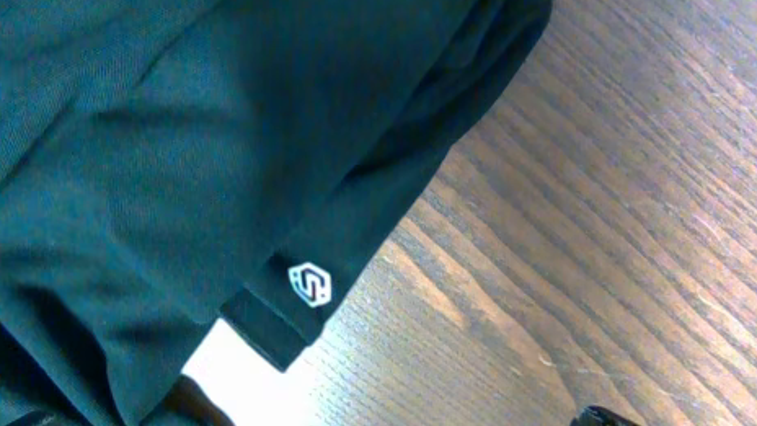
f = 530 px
Would the dark garment seen at (103,168) be on the left or right hand side of a person looking over the camera's shoulder?
=> left
If you stood opposite the camera facing the lens, which side is the dark garment seen at (103,168) on, right or left?
=> right
